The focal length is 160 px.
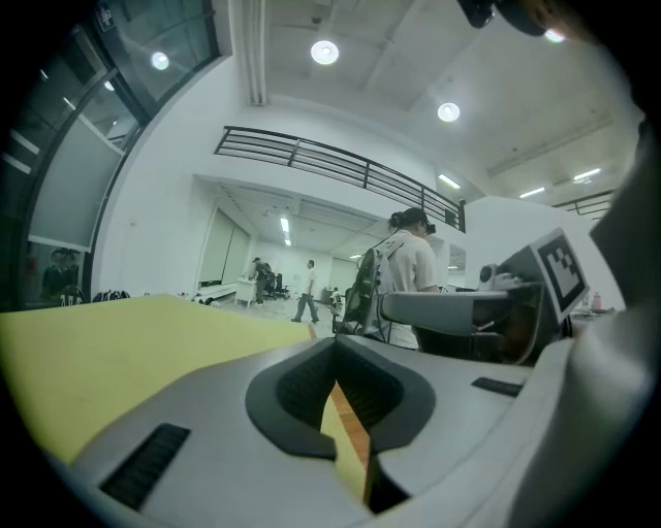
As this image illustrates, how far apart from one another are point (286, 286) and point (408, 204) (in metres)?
4.74

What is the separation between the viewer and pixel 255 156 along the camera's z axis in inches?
91.13

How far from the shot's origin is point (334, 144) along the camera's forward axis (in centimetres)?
267.6

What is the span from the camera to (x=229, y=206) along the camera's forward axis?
3.46 metres

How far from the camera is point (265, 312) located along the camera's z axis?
3.78 m

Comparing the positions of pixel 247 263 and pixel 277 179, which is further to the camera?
pixel 247 263

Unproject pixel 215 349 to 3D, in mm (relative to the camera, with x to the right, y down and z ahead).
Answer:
(-399, 289, 423)

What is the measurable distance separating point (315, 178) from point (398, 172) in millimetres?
1849

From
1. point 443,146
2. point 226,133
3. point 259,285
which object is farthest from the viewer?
point 259,285

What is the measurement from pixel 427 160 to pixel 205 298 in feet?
20.49

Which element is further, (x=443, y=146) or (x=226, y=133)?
(x=443, y=146)

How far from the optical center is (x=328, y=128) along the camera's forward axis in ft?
8.74

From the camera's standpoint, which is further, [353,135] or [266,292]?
[266,292]

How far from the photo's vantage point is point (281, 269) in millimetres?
5647

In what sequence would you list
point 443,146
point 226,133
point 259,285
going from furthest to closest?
point 259,285, point 443,146, point 226,133

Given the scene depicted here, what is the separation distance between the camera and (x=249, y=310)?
3.64 metres

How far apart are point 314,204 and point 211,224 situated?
2277 mm

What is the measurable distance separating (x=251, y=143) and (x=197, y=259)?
2541 mm

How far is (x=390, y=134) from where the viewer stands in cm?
284.9

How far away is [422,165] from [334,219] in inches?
105.14

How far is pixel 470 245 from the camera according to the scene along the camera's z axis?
9.803 ft

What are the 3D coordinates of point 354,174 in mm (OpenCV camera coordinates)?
(439, -1746, 2763)

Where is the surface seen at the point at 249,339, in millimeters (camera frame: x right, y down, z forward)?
(-343, 313, 570)
